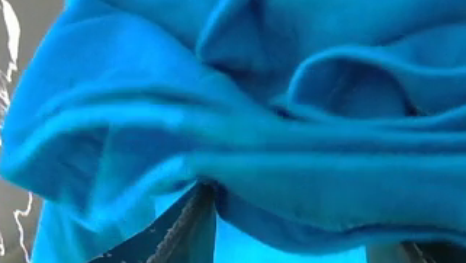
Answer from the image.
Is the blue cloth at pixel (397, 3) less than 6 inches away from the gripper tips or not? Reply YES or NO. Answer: YES
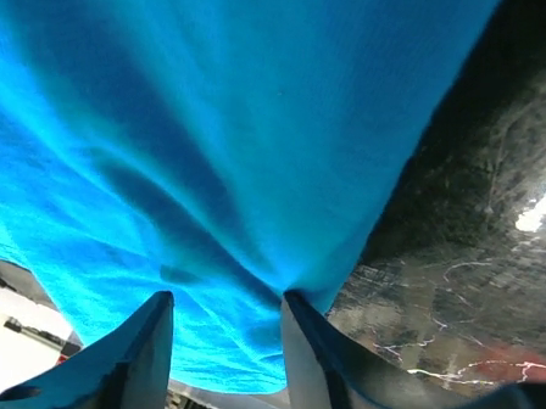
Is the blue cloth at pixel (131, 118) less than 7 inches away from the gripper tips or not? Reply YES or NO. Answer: YES
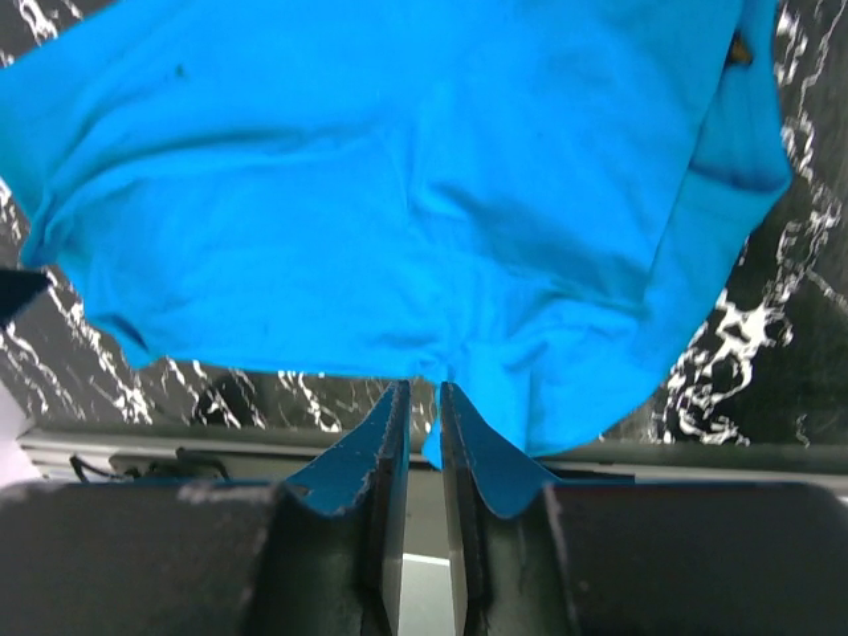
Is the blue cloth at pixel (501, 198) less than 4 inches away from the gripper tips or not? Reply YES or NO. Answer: NO
